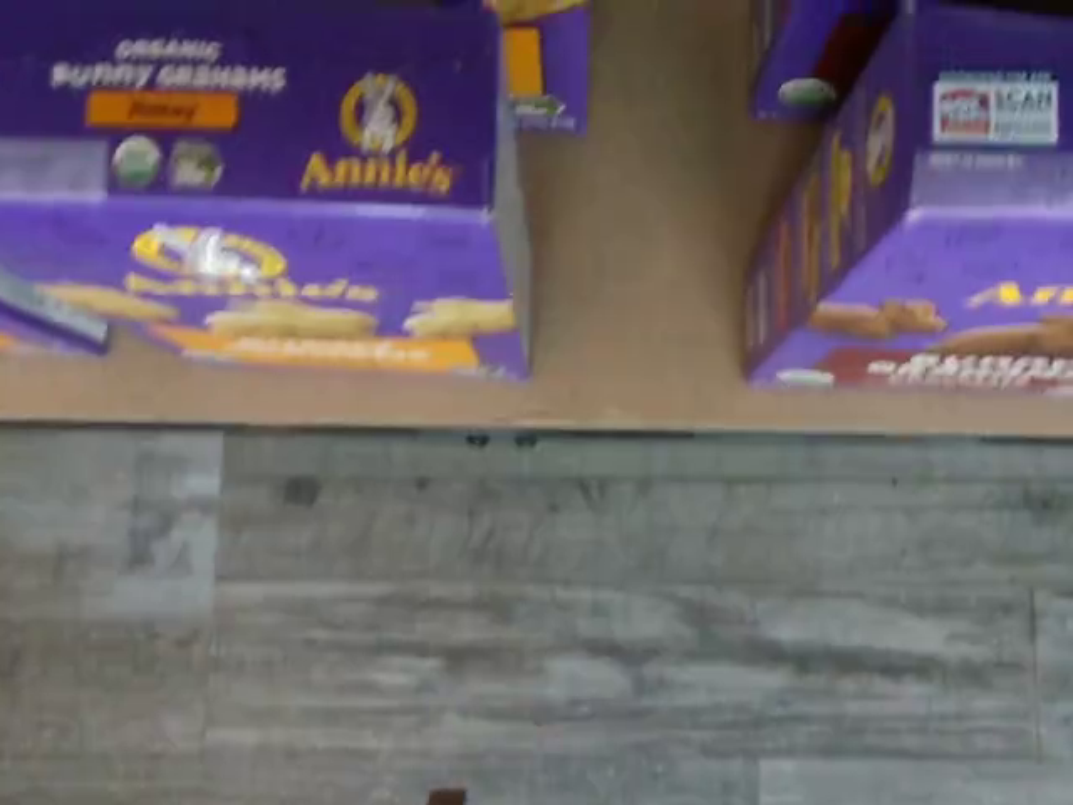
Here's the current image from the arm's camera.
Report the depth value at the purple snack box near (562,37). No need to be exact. 34 cm.
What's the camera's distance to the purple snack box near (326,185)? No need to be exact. 21 cm.
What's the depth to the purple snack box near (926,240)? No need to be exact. 22 cm.
